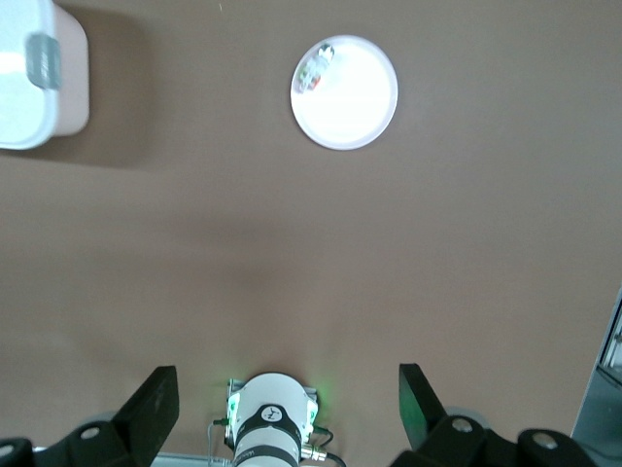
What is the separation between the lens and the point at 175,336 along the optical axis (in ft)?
2.494

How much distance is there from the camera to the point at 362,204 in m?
0.707

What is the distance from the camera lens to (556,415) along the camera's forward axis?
2.696ft

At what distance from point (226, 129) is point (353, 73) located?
24.3 cm

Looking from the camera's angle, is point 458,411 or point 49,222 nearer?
point 49,222

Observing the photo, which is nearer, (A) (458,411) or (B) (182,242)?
(B) (182,242)

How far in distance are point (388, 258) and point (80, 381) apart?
688mm

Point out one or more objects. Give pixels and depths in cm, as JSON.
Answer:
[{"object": "box", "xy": [39, 79], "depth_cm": 50.2}, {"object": "pink plate", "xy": [345, 92], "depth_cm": 65.9}]

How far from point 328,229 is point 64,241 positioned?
1.656 feet

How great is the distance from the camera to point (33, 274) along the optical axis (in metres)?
0.725

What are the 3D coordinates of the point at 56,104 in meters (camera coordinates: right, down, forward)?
(-0.365, -0.185, 0.530)

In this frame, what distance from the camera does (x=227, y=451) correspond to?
32.60 inches

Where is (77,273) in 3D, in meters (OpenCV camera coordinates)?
(-0.459, 0.076, 0.726)

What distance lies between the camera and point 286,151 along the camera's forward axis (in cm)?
68.1

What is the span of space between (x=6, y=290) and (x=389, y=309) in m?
0.756

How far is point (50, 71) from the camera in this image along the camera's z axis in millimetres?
507

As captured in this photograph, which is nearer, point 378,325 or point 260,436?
point 260,436

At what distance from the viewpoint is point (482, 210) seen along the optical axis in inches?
28.09
